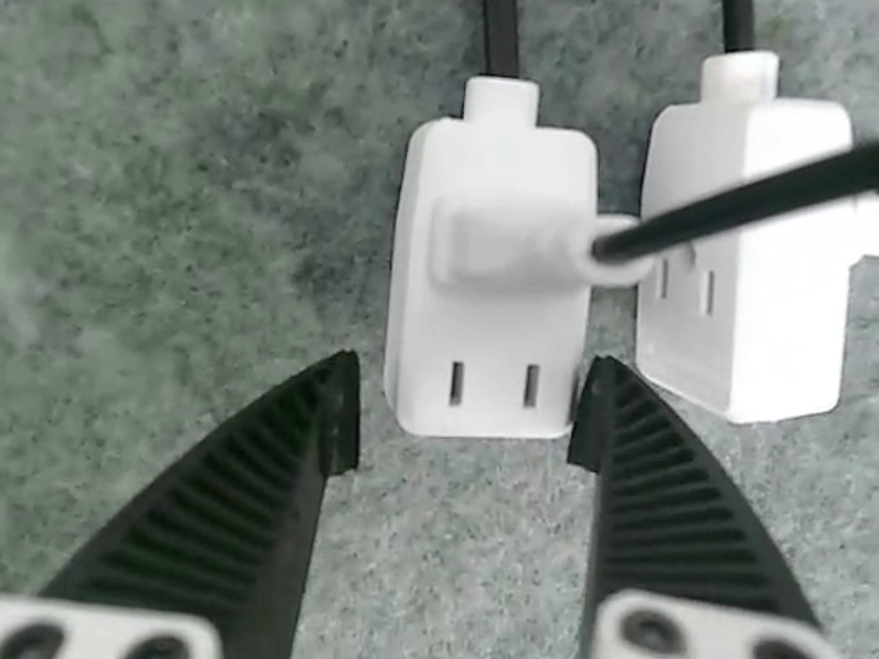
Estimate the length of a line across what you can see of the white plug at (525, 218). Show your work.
True size: about 5.7 cm
Endpoints: (506, 435), (537, 87)
Size in the image = sqrt((537 - 506)^2 + (435 - 87)^2) = 349 px
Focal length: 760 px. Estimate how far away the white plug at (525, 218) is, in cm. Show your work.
Depth = focal length * true size / size in the image = 760 * 5.7 / 349 = 12.4 cm
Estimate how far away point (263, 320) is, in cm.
13.4
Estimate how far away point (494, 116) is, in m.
0.119
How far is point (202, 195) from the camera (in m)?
0.128
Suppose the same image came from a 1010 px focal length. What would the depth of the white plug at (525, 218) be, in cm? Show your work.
Depth = focal length * true size / size in the image = 1010 * 5.7 / 349 = 16.5 cm
